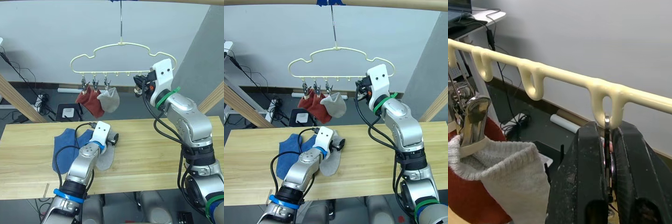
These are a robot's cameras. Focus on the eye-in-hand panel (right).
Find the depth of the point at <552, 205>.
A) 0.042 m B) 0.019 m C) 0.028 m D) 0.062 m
D
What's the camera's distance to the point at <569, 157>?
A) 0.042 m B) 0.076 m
B
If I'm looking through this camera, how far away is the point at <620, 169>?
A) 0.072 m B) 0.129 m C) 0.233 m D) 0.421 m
A
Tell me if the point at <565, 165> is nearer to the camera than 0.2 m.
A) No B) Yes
B
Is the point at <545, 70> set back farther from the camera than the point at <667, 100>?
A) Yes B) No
A
